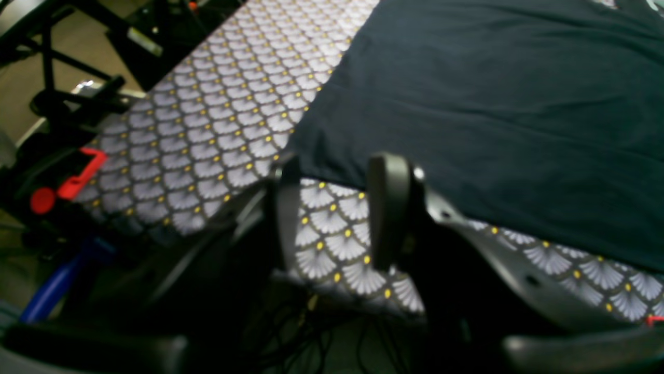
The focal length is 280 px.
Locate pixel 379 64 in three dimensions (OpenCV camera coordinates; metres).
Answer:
(0.057, -0.171, 0.382)

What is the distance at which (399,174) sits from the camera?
96 millimetres

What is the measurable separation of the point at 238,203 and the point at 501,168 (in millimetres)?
264

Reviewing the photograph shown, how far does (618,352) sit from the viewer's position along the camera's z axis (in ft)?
0.135

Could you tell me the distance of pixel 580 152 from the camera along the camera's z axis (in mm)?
278

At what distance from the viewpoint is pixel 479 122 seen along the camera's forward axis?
309mm

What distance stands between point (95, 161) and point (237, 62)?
215 mm

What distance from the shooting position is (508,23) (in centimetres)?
43.4

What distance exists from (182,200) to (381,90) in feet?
0.832

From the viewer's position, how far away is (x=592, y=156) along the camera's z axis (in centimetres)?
27.5

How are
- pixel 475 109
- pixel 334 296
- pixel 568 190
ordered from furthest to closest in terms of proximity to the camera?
1. pixel 475 109
2. pixel 568 190
3. pixel 334 296

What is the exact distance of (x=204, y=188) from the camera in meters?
0.271

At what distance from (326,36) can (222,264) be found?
44.0 cm

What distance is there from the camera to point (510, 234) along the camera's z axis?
0.233 metres

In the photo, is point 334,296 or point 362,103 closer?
point 334,296

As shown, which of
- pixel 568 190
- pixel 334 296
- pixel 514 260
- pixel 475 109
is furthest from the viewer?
pixel 475 109

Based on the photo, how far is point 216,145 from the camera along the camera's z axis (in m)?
0.305

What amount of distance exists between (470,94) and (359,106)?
13.5 centimetres

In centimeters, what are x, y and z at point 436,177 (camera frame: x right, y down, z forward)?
(9.4, -1.2, 26.9)

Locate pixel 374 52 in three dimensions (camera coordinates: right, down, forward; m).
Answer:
(0.052, -0.195, 0.398)

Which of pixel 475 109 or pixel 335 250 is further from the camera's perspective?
pixel 475 109

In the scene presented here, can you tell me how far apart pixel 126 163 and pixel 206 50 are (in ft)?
0.709

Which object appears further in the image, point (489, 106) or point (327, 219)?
point (489, 106)
